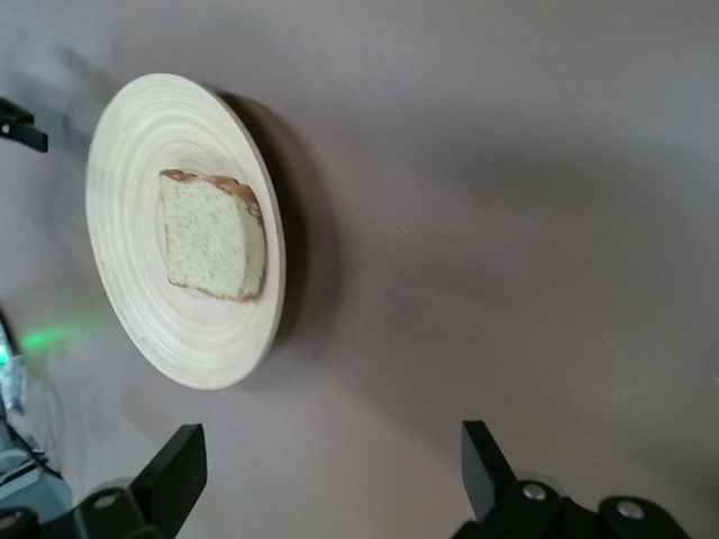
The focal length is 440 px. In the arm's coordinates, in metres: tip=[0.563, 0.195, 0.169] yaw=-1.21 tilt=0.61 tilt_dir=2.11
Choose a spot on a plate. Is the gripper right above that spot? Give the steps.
Plate: pixel (147, 124)
Going straight down, the gripper lands at: (483, 312)
Offset right in the image ≈ -0.327 m
Offset up in the image ≈ 0.146 m
Image right, in the arm's axes = (cos(yaw), sin(yaw)) = (cos(-1.21), sin(-1.21)) = (0.353, -0.936)
Image up, in the arm's axes = (-sin(yaw), cos(yaw)) = (0.936, 0.353)
Move = offset right × image right + offset up × image up = -0.327 × (0.353, -0.936) + 0.146 × (0.936, 0.353) = (0.021, 0.358) m
Target = tip + move = (0.563, 0.195) + (0.021, 0.358) = (0.584, 0.553) m
Length of the move = √(0.021² + 0.358²) = 0.359 m
Lined up (within 0.02 m)? 0.359 ≥ 0.02, so no
